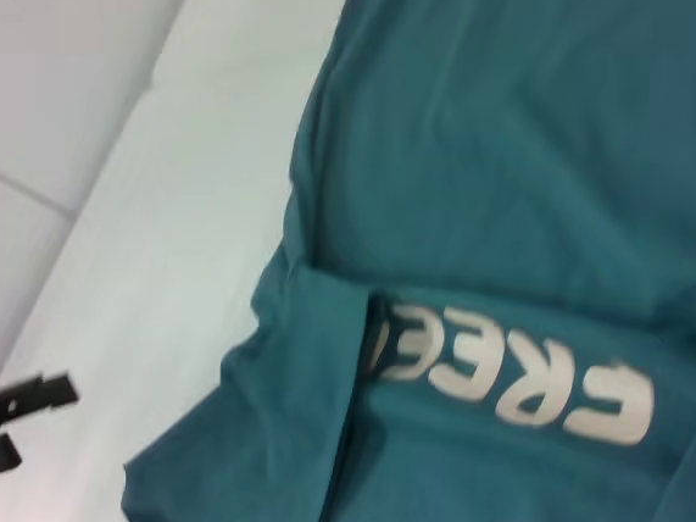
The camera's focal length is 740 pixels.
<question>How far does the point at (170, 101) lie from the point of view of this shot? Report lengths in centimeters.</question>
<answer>83.4</answer>
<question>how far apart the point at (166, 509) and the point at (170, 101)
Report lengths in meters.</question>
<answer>0.492</answer>
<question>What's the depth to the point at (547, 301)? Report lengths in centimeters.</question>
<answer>36.0</answer>
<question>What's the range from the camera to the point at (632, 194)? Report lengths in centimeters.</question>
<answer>35.5</answer>
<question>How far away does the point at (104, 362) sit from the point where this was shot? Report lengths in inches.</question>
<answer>26.9</answer>
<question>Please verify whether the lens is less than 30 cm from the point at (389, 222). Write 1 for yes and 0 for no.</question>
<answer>0</answer>
